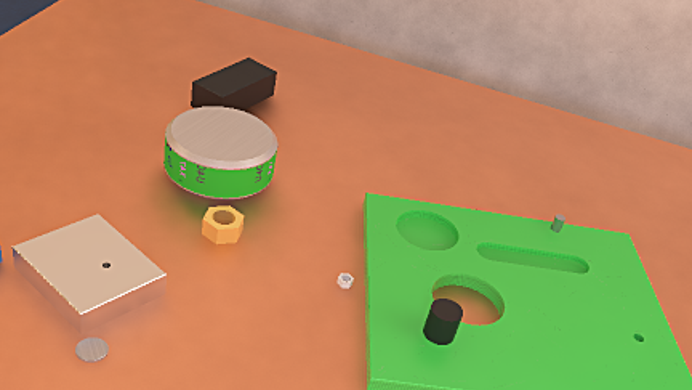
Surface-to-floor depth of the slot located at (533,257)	0.5 cm
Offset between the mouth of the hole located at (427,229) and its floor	0.7 cm
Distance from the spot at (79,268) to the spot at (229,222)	12.0 cm
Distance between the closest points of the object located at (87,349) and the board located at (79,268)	0.5 cm
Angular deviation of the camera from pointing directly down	56°
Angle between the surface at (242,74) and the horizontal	0°
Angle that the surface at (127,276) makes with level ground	0°
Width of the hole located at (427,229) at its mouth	4.9 cm
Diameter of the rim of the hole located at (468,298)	5.2 cm
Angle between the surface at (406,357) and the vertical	90°
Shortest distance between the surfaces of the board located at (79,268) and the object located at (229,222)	5.7 cm
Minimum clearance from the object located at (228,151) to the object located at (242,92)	3.0 cm
